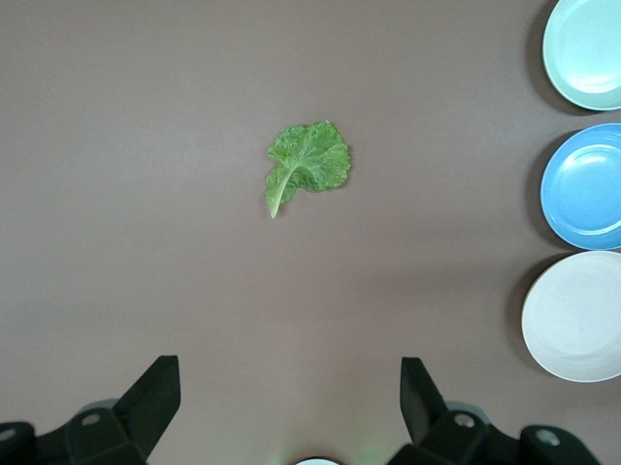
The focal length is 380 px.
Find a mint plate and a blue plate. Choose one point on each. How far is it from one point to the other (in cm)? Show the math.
Mint plate: pixel (587, 53), depth ≈ 56.3 cm
Blue plate: pixel (584, 187), depth ≈ 59.4 cm
Difference across the image ≈ 19.9 cm
Depth difference = 59.4 − 56.3 = 3.1 cm
Straight-line distance = √(difference across the image² + depth difference²) = √(19.9² + 3.1²) = 20.1 cm
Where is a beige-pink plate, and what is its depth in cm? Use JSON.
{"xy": [574, 316], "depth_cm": 62.2}
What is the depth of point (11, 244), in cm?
64.6
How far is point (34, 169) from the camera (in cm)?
62.6
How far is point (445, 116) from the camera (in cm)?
59.6
